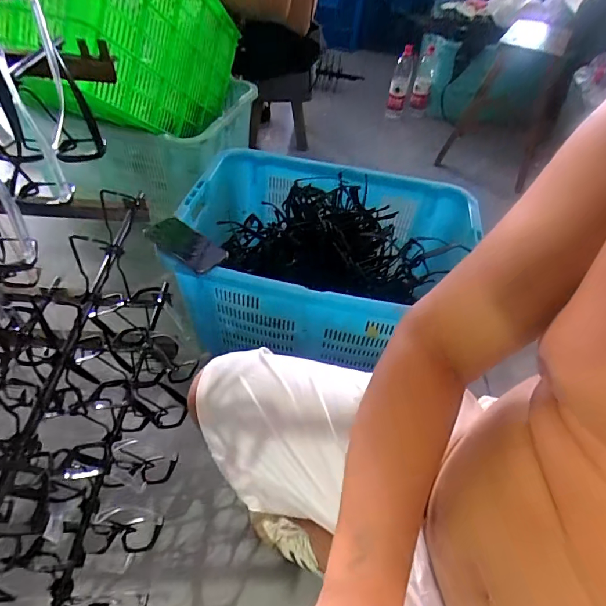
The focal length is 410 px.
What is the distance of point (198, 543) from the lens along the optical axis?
75.2 cm

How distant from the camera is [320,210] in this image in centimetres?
103.9

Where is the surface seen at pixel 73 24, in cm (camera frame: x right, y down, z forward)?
(-41.1, -49.8, 73.1)

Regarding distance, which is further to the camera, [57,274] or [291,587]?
[57,274]

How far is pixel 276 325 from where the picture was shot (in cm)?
83.4

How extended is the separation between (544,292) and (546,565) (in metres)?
0.193

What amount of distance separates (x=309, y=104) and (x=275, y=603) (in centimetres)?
182.4

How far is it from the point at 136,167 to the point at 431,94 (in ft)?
5.177

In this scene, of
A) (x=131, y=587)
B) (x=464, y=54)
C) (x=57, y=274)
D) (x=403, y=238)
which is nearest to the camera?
(x=131, y=587)

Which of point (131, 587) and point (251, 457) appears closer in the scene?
point (251, 457)

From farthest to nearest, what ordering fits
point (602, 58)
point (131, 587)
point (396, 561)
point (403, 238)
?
1. point (602, 58)
2. point (403, 238)
3. point (131, 587)
4. point (396, 561)

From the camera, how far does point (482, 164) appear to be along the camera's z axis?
178.0 centimetres

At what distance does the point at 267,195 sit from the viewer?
1.110 meters

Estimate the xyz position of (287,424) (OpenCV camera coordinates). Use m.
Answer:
(-0.019, 0.147, 0.493)

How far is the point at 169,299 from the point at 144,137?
0.453 meters

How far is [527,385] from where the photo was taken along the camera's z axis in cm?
41.0

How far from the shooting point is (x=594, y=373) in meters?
0.244

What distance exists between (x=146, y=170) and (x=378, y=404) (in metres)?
0.978

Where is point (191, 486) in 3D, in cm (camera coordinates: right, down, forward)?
(-22.9, 37.5, 83.8)

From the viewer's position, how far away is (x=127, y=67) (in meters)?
0.852

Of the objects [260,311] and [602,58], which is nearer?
[260,311]

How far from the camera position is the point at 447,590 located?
0.344 m
